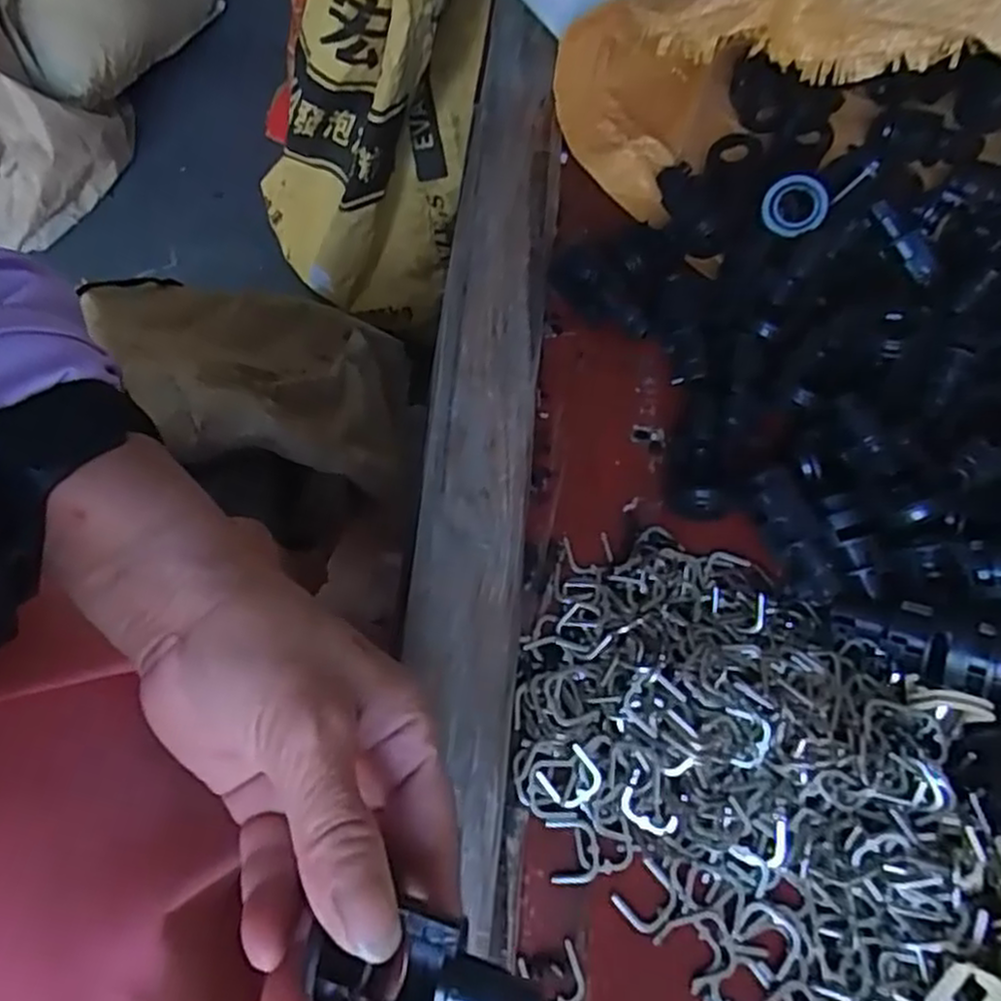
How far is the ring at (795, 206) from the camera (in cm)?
34.2
